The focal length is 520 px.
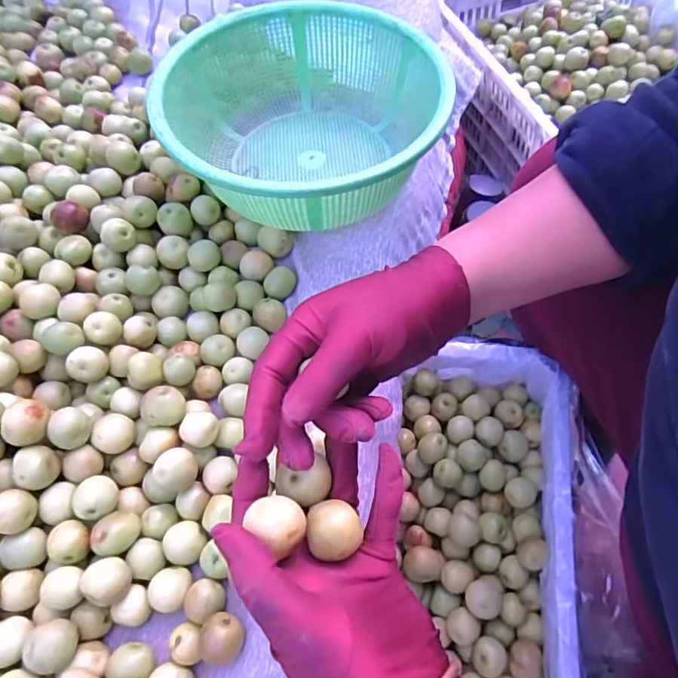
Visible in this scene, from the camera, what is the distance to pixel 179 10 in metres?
0.76

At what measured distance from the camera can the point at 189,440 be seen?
16.79 inches

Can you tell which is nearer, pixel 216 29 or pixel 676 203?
pixel 676 203

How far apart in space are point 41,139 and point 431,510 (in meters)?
0.58

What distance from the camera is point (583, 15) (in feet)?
2.89

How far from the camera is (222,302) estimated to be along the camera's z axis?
492mm

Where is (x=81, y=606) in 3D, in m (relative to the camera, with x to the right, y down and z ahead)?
(-0.182, 0.190, 0.386)

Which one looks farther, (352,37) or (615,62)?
(615,62)

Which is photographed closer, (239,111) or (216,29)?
(216,29)

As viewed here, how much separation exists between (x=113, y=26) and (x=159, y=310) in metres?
0.49

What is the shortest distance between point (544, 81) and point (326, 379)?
2.520 ft

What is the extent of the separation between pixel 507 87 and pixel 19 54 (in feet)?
2.28

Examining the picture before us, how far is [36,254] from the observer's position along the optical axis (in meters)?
0.51

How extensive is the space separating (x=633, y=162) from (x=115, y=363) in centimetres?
42.1

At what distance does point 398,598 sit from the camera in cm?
27.1

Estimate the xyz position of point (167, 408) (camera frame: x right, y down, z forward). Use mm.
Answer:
(-137, 56, 434)

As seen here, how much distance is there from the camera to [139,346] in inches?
18.94

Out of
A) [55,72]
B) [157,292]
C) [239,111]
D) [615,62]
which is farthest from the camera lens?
[615,62]

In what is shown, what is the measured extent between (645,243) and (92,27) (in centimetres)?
79.4

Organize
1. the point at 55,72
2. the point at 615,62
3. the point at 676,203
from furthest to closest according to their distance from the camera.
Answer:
1. the point at 615,62
2. the point at 55,72
3. the point at 676,203

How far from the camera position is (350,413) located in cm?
28.8

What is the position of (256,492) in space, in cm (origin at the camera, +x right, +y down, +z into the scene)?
(-4.4, 8.3, 28.7)

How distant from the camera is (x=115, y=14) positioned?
773 mm
